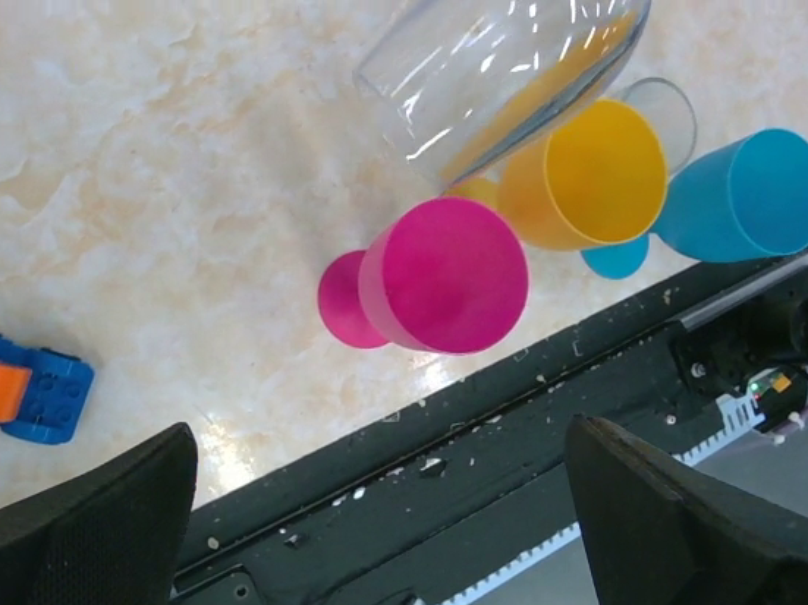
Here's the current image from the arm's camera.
Prompt: Does aligning the hand with the yellow cup at x=584, y=179 involve moving right? Answer yes or no.
Response: Yes.

Prompt: Is the blue cup at x=761, y=167 to the gripper's left or to its right?
Response: Right.

Prompt: Going 40 cm along the direction the fingers point: short of the blue cup at x=761, y=167 still? Answer yes or no.
Response: No.

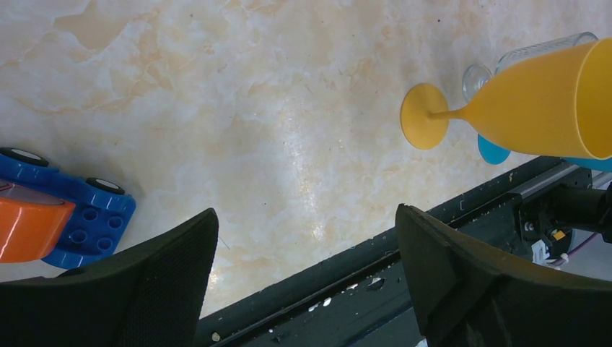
Prompt: Does aligning the hand with the blue toy car at x=105, y=207 involve moving right? Answer yes or no.
Response: No.

Prompt: Going 1.4 cm along the direction the fingers point: short of the blue toy car at x=105, y=207 still? Answer yes or no.
Response: Yes.

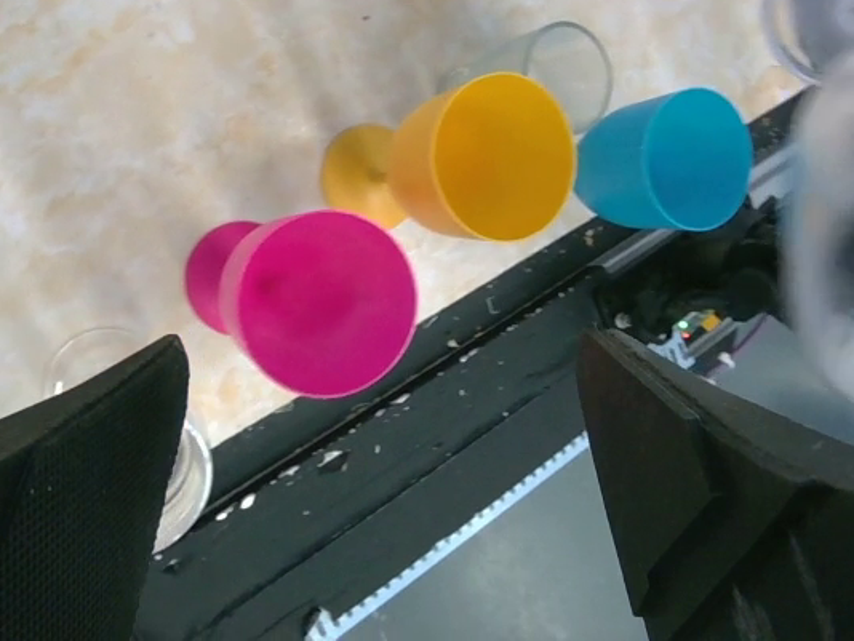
Prompt: Does aligning the hand with the blue cup at x=666, y=154 involve moving right? Answer yes or no.
Response: Yes.

Prompt: Going 14 cm along the direction the fingers point: short of the blue cup at x=666, y=154 still? Answer yes or no.
Response: Yes.

